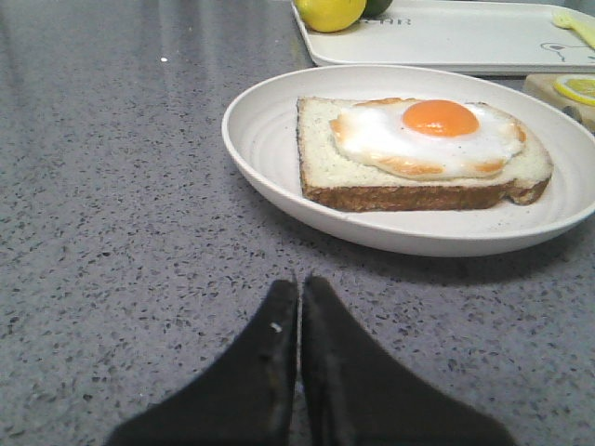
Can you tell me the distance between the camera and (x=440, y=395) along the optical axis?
6.9cm

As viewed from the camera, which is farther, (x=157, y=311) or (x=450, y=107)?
(x=450, y=107)

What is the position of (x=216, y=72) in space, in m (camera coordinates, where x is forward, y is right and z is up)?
(0.394, -0.071, 0.111)

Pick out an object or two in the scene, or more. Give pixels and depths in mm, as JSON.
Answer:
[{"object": "fried egg", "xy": [429, 138], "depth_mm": 236}, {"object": "bowl", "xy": [271, 153], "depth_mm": 270}]

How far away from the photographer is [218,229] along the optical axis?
0.213 metres

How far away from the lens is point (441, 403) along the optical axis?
66 millimetres

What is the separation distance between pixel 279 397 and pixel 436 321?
0.118 meters

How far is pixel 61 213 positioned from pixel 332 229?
130 mm

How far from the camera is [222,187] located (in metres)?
0.245

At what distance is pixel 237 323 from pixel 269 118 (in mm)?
160

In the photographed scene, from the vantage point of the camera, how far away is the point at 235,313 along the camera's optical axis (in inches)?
6.75

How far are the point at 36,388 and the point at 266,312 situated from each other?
9.4 centimetres

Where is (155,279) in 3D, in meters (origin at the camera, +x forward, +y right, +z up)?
(0.185, -0.058, -0.031)

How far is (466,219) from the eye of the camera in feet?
0.748

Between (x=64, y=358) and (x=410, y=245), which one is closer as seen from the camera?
(x=64, y=358)

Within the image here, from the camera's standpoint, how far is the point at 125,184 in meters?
0.241

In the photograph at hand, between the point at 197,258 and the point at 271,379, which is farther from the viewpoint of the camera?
the point at 197,258

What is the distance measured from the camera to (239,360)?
0.078 metres
